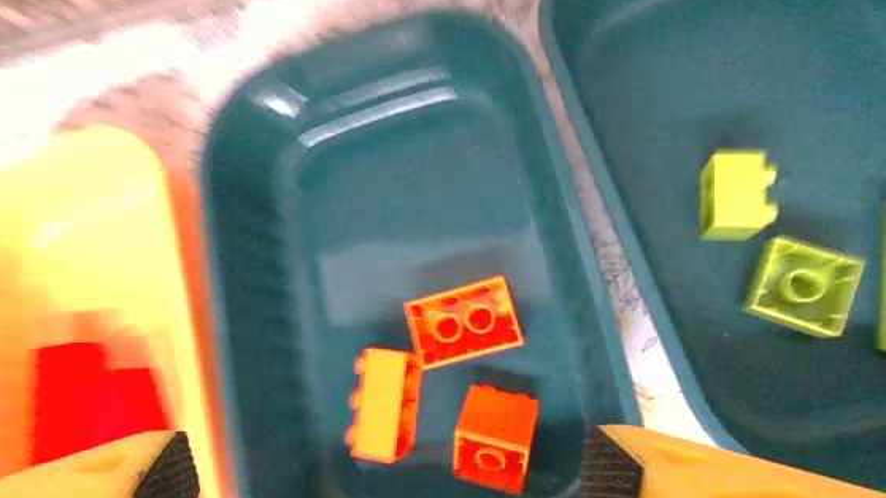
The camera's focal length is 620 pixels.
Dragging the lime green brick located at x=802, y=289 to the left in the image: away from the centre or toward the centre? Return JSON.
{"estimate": "toward the centre"}
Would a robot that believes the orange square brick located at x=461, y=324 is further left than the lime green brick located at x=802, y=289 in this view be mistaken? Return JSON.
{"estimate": "no"}
